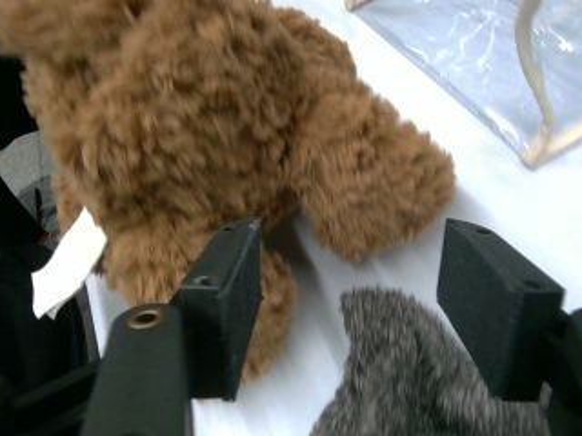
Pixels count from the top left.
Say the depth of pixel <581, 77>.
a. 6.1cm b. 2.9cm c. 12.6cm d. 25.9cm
d. 25.9cm
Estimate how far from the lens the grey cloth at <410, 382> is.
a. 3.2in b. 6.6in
b. 6.6in
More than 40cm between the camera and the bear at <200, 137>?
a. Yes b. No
b. No
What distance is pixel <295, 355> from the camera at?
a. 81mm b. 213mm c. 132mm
b. 213mm
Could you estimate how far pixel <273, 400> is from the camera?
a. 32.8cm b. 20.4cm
b. 20.4cm
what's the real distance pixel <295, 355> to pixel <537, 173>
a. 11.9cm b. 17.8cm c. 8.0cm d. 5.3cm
b. 17.8cm
